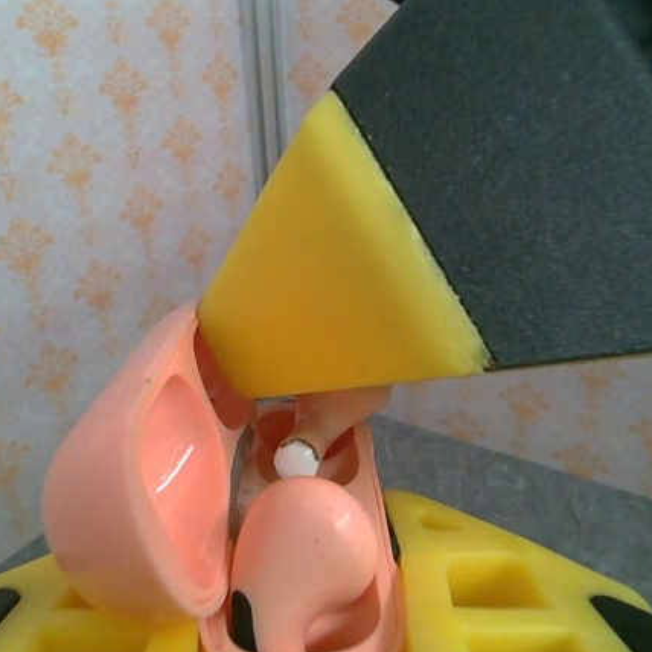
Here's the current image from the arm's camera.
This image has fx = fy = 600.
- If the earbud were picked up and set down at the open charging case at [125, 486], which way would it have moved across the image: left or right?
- Left
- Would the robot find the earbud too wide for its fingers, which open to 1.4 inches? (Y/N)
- N
